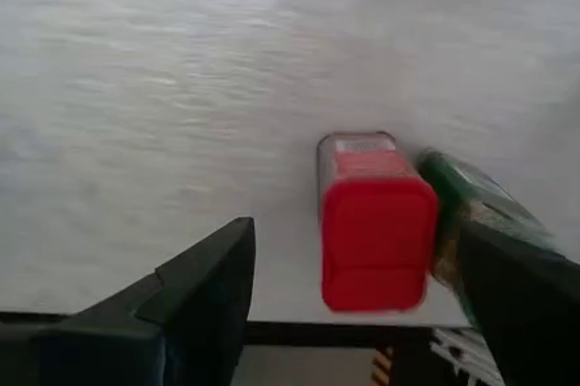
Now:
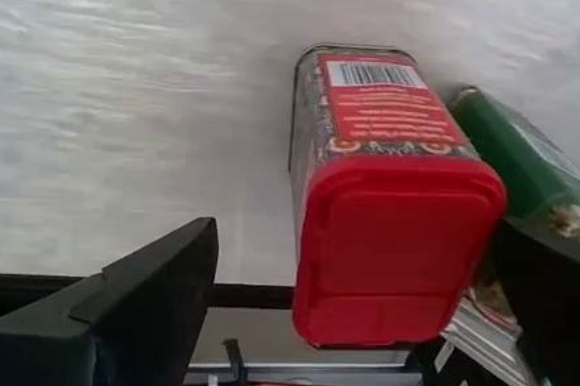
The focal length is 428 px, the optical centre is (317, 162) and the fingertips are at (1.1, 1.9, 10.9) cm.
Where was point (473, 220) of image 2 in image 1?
[420, 212]
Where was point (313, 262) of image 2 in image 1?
[329, 250]
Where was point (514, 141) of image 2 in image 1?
[453, 176]
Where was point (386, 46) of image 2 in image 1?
[375, 130]
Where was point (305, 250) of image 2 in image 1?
[324, 243]
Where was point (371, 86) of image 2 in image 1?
[361, 149]
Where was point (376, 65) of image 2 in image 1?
[366, 141]
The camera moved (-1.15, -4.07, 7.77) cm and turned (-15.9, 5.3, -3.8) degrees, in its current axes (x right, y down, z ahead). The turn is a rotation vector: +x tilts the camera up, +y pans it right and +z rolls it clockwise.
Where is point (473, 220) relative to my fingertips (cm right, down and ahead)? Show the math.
Match in image 1: (420, 212)
Lens distortion: small
With the camera's turn undone = (420, 212) rotated by (15.9, -5.3, 3.8) degrees = (380, 98)
Parallax in y = 98 - 220 = -122 px
Pixels from centre = 98 - 162 = -64 px
Depth = (focal length × move down - pixels from centre × move ahead) / parallax = (428 × (-4.07) - (-64) × 7.77) / (-122) = (-1741.96 - (-497.28)) / (-122) = -1244.68 / (-122) = 10.2 cm
Right of the camera = (x - centre x) × depth / focal length = (473 - 317) × 10.2 / 428 = 3.7 cm
Down from the camera = (y - centre y) × depth / focal length = (220 - 162) × 10.2 / 428 = 1.4 cm
Offset = (right, down, depth) - fingertips = (3.7, 1.4, 10.2) - (1.1, 1.9, 10.9) = (2.6, -0.5, -0.7) cm
Would the fingertips close on that exact spot? maybe
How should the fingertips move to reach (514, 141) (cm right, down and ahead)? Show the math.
Match in image 1: (453, 176)
Lens distortion: small
With the camera's turn undone = (453, 176) rotated by (15.9, -5.3, 3.8) degrees = (416, 64)
Parallax in x = 416 - 514 = -98 px
Pixels from centre = 416 - 317 = 99 px
Depth = (focal length × move right - pixels from centre × move ahead) / parallax = (428 × (-1.15) - 99 × 7.77) / (-98) = (-492.2 - 769.23) / (-98) = -1261.43 / (-98) = 12.9 cm
Right of the camera = (x - centre x) × depth / focal length = (514 - 317) × 12.9 / 428 = 5.9 cm
Down from the camera = (y - centre y) × depth / focal length = (141 - 162) × 12.9 / 428 = -0.6 cm
Offset = (right, down, depth) - fingertips = (5.9, -0.6, 12.9) - (1.1, 1.9, 10.9) = (4.8, -2.5, 2.0) cm
Would the fingertips close on that exact spot? no
